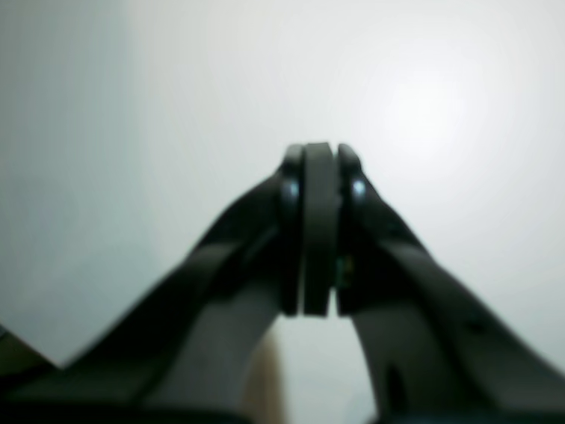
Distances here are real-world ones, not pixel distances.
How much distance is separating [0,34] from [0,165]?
84 mm

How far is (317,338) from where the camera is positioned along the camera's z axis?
19.9cm

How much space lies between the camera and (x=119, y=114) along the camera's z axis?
23.3 cm

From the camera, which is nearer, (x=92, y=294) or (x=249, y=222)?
(x=249, y=222)

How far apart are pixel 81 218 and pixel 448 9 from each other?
232 millimetres

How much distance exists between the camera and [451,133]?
0.205 meters

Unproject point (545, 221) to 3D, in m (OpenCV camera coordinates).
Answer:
(0.130, 0.005, 0.191)

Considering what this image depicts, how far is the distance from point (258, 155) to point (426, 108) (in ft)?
0.306

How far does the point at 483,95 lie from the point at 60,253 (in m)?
0.240

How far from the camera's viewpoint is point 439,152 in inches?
8.05

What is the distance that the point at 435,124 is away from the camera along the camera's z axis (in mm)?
207

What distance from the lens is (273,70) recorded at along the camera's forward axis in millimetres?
225

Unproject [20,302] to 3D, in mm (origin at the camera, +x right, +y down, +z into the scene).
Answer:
(-137, 47, 225)

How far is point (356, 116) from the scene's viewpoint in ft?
0.702

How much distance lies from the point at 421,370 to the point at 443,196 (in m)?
0.151

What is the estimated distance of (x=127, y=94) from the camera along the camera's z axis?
23.4cm

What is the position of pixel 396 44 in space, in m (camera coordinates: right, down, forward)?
(0.064, -0.093, 0.218)

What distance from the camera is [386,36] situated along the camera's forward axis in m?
0.219

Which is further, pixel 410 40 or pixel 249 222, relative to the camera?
pixel 410 40

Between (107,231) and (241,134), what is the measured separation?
0.088 m
